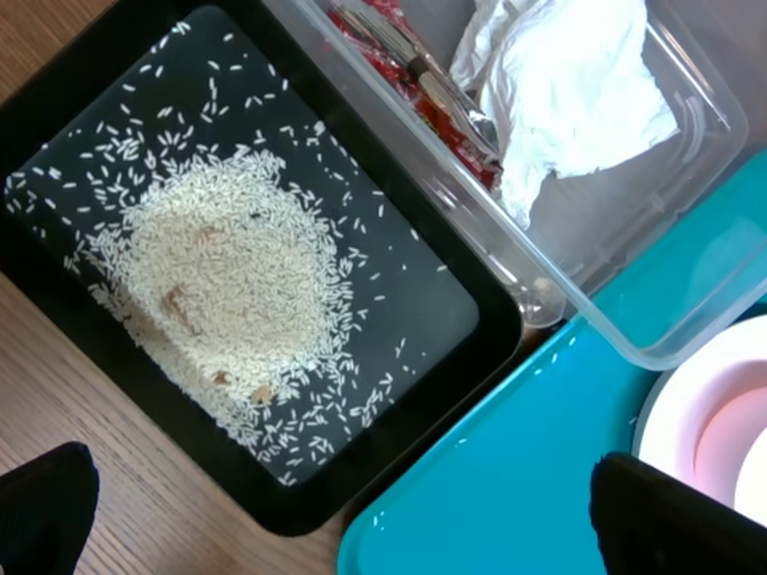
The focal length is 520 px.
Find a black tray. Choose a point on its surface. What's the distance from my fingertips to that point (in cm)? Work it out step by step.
Where the fingertips would meet: at (341, 472), depth ~ 9.5 cm
Black tray: at (290, 510), depth ~ 31.1 cm
Forward = object depth - fingertip depth = 31.1 - 9.5 = 21.6 cm
Right of the fingertips ~ -3.3 cm
Down from the fingertips ~ 9.9 cm
Total distance = sqrt(forward**2 + right**2 + down**2) = sqrt(21.6**2 + (-3.3)**2 + 9.9**2) = 24.0 cm
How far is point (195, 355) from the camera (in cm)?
31.0
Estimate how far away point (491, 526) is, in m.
0.337
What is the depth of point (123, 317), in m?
0.305
